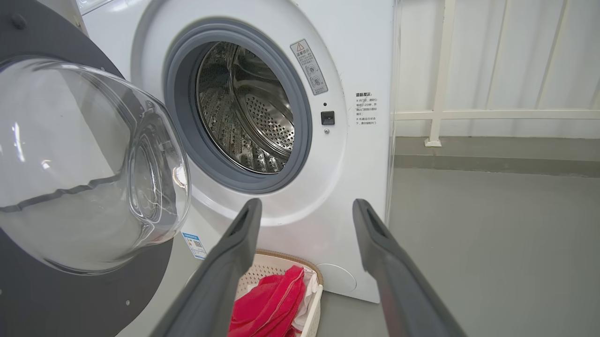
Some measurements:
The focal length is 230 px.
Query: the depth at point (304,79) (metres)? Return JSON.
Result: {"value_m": 0.373}
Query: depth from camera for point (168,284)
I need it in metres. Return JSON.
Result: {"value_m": 0.737}
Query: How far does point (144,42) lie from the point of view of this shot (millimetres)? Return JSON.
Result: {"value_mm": 449}
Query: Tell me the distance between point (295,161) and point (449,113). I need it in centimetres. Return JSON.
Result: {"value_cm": 107.0}
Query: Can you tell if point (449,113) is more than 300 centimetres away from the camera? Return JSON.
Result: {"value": false}
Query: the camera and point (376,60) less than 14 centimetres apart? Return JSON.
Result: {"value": false}
